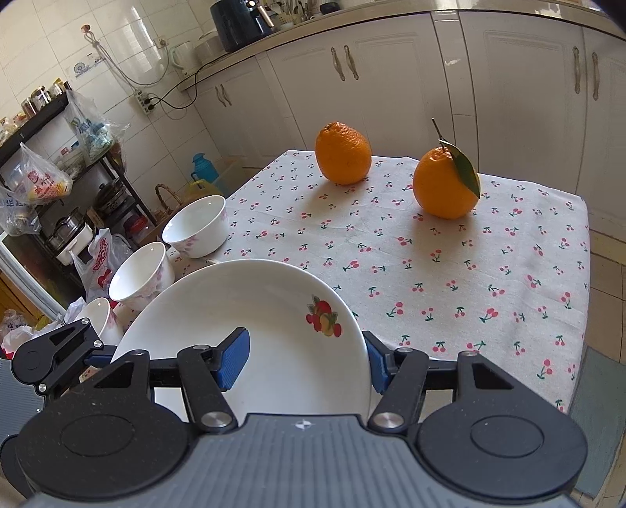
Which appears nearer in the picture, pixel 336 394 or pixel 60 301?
pixel 336 394

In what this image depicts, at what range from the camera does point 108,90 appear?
1.208 m

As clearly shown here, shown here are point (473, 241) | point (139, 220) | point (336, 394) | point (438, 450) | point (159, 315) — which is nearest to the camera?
point (438, 450)

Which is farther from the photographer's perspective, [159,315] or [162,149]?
[162,149]

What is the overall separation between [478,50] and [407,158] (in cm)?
57.7

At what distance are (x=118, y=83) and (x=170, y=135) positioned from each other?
529 millimetres

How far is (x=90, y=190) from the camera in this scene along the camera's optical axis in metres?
1.362

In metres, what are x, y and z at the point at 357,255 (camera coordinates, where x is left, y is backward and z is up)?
(-0.060, -0.318, 0.014)

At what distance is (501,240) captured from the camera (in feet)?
0.854

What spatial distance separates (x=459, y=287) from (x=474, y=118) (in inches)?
31.64

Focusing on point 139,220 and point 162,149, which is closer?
point 139,220

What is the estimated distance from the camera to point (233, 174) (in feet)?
5.814

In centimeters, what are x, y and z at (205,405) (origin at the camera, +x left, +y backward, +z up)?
(2.3, -6.1, -3.3)

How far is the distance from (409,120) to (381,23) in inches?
14.80

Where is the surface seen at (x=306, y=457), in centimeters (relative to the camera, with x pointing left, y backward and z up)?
(-0.1, -4.6, -3.5)

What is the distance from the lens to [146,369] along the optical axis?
0.075 meters

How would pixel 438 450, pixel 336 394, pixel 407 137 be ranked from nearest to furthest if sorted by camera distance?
pixel 438 450, pixel 336 394, pixel 407 137

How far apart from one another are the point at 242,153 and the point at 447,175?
1.719 metres

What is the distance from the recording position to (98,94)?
1.178 m

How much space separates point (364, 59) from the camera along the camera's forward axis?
812 mm

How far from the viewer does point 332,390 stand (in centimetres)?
13.3

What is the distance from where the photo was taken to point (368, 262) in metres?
0.306

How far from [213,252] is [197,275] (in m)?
0.244
